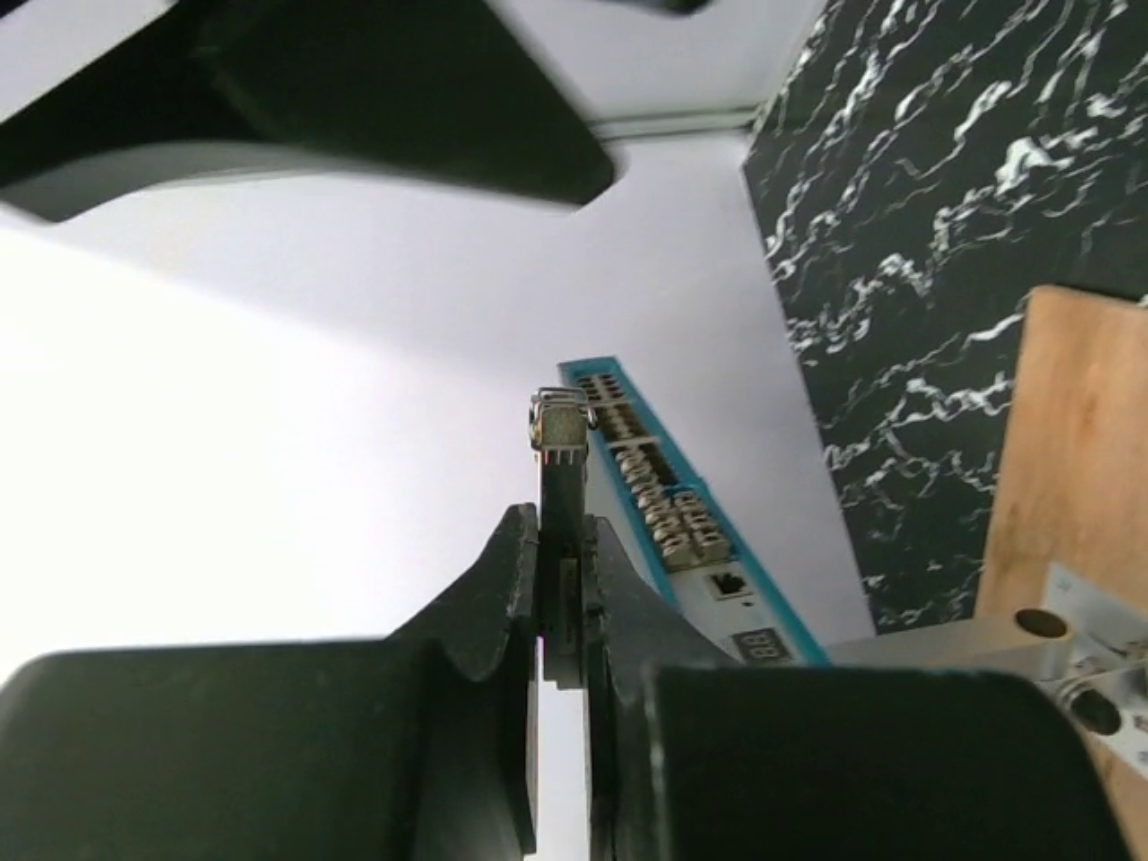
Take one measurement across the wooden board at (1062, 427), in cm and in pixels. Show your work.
True size: about 17.7 cm
Endpoints: (1062, 289), (1062, 562)
Size in pixels = 562 - 289 = 273 px
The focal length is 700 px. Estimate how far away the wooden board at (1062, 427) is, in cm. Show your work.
Distance = focal length * true size / size in pixels = 700 * 17.7 / 273 = 45.4 cm
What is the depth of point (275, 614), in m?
0.67
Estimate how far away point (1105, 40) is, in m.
0.39
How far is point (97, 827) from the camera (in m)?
0.03
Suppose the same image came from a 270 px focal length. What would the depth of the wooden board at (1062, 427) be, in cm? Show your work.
Distance = focal length * true size / size in pixels = 270 * 17.7 / 273 = 17.5 cm
